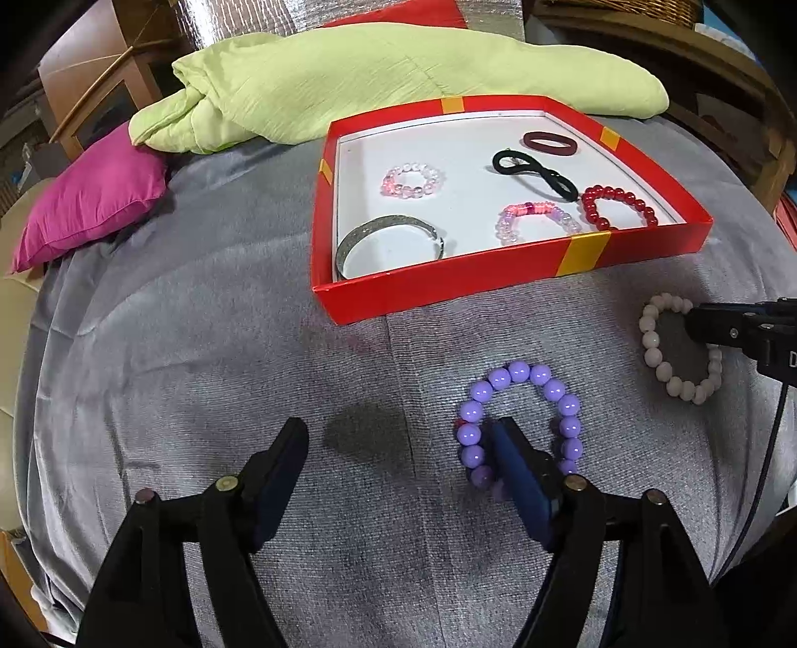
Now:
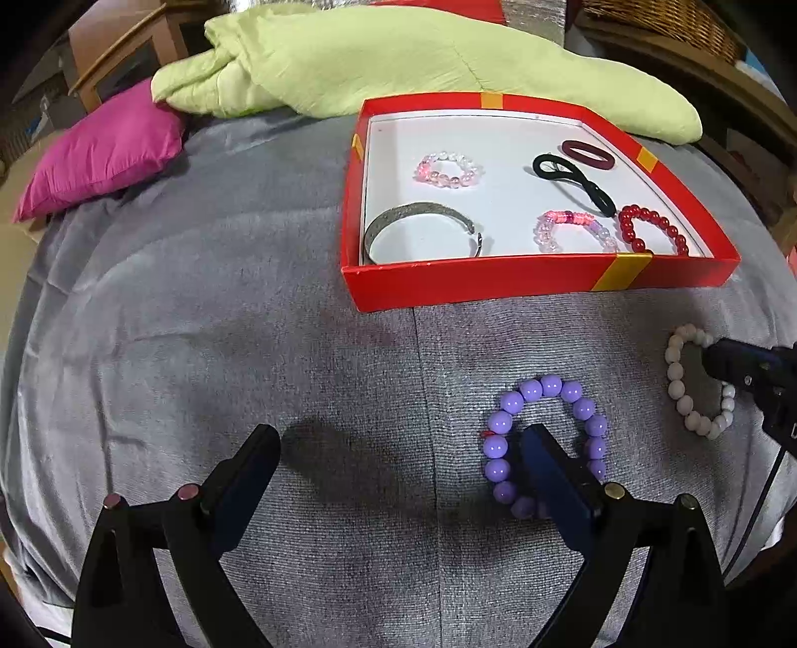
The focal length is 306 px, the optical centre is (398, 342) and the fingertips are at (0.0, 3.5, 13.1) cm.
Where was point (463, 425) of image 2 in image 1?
[436, 418]
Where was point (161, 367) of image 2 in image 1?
[167, 395]
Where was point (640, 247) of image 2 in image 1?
[604, 226]
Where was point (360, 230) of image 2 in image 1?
[332, 250]
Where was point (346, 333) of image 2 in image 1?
[326, 345]
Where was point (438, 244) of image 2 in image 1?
[405, 253]
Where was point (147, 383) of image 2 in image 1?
[156, 410]
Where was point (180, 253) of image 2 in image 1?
[176, 289]
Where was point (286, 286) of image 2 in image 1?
[272, 310]
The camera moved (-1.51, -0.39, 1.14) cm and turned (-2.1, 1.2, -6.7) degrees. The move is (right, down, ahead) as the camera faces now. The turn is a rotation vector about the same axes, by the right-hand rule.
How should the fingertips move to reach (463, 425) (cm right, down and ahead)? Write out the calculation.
In image 1: (436, 418)
Lens distortion: small
With the camera's turn undone = (436, 418) rotated by (2.1, -1.2, 6.7) degrees = (421, 410)
Parallax in x = 421 − 463 = -42 px
Pixels from centre = 421 − 398 = 23 px
Depth = (focal length × move right − pixels from centre × move ahead) / parallax = (306 × (-1.51) − 23 × 1.14) / (-42) = (-462.06 − 26.22) / (-42) = -488.28 / (-42) = 11.6 cm
Right of the camera ≈ 2.6 cm
Down from the camera ≈ 3.3 cm
From the fingertips = (right, down, depth) − fingertips = (2.6, 3.3, 11.6) − (0.0, 3.5, 13.1) = (2.6, -0.2, -1.5) cm
Between the fingers? maybe
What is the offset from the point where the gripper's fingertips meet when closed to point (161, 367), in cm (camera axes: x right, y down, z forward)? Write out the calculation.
In image 1: (167, 395)
Lens distortion: too large to triangulate
Estimated depth ≈ 14.2 cm
Right of the camera ≈ -14.2 cm
Down from the camera ≈ 1.5 cm
From the fingertips = (right, down, depth) − fingertips = (-14.2, 1.5, 14.2) − (0.0, 3.5, 13.1) = (-14.2, -2.0, 1.1) cm
Between the fingers? no
